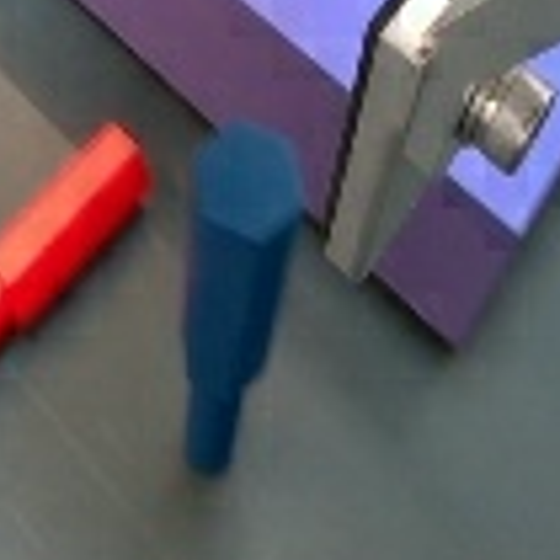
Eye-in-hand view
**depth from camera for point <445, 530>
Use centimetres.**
25.2 centimetres

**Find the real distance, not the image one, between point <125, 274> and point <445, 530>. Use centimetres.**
11.1 centimetres

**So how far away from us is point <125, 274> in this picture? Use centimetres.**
26.7 centimetres

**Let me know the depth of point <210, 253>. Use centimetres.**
16.9 centimetres

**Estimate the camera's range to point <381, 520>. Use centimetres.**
25.0 centimetres

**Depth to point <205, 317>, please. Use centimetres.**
18.5 centimetres

